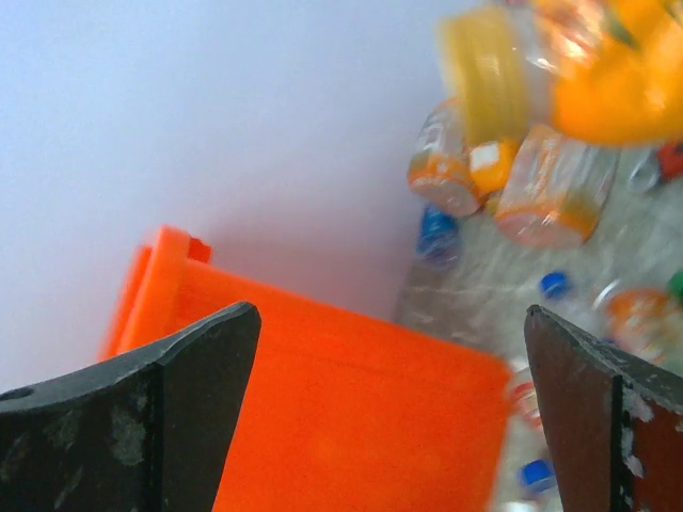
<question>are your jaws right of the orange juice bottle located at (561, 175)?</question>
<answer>No</answer>
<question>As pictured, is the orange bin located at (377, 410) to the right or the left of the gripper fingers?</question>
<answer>left</answer>
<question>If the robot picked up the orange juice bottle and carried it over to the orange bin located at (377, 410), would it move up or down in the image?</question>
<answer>down</answer>
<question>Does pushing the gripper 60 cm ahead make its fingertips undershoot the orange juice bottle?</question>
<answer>No</answer>
